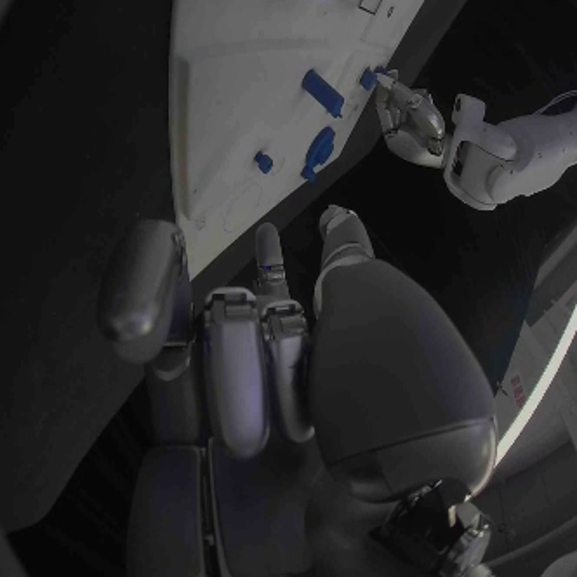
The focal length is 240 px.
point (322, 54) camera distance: 6.3 inches.
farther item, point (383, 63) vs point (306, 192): Point (306, 192).
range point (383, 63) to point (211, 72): 12.8 inches.
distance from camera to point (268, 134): 7.4 inches.
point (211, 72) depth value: 3.9 inches.
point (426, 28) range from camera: 12.0 inches.
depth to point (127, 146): 4.2 inches.
